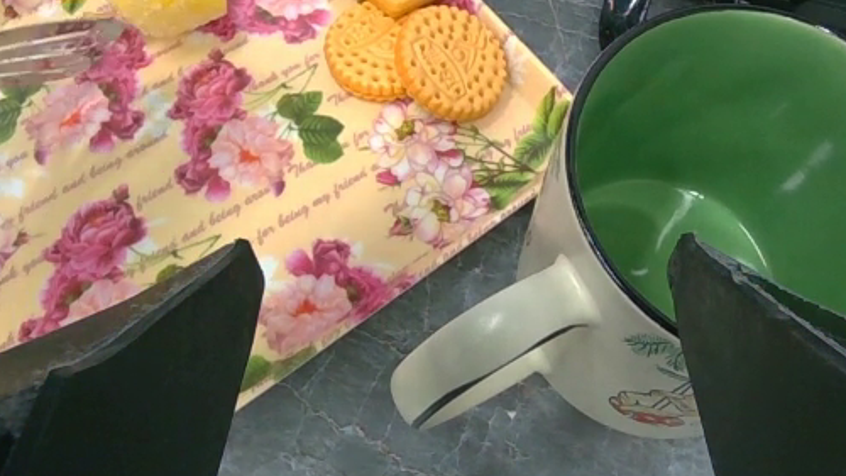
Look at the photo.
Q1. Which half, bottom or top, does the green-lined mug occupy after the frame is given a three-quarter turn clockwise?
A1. top

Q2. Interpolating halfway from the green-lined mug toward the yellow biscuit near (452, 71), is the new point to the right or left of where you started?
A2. left

